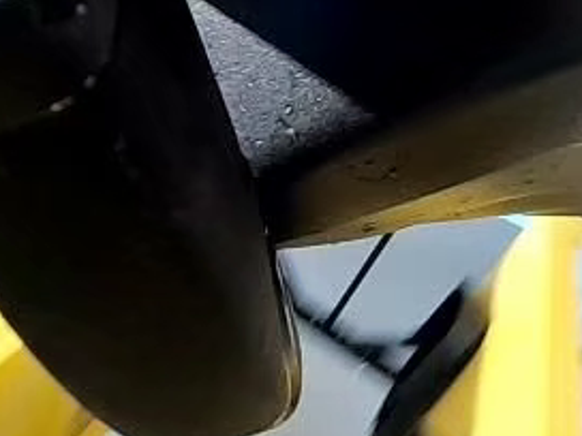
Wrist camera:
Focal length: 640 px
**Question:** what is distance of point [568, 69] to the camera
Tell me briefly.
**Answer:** Around 0.075 m.

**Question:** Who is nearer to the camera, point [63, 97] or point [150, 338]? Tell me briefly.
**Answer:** Point [63, 97] is in front.

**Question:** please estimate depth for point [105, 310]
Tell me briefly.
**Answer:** Approximately 0.074 m.

